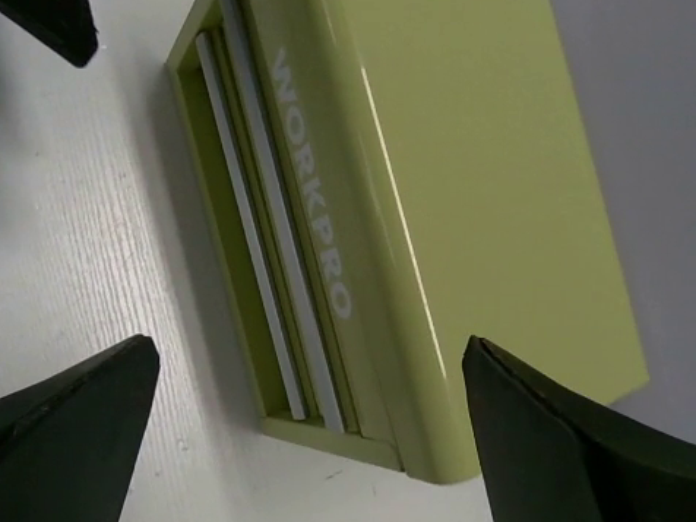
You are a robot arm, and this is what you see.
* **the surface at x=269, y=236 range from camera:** 33.9 cm.
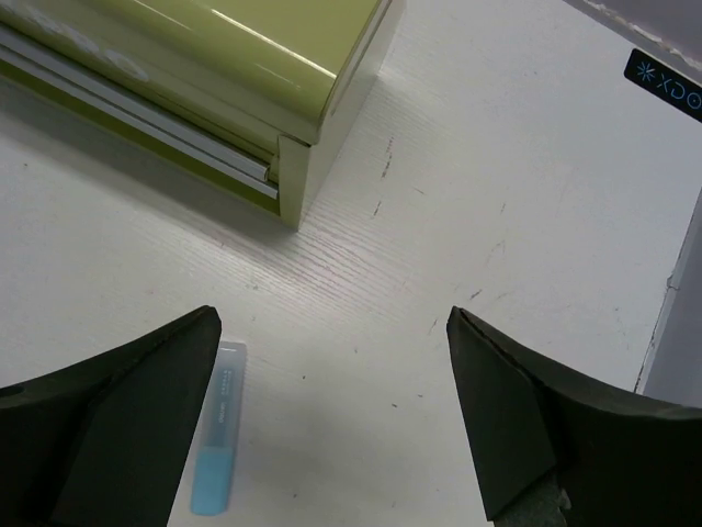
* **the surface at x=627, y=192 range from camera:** 38.5 cm.
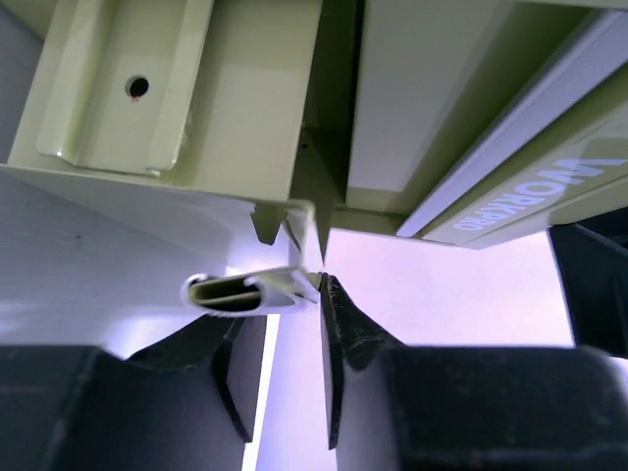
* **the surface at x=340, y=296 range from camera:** 11.5 cm.
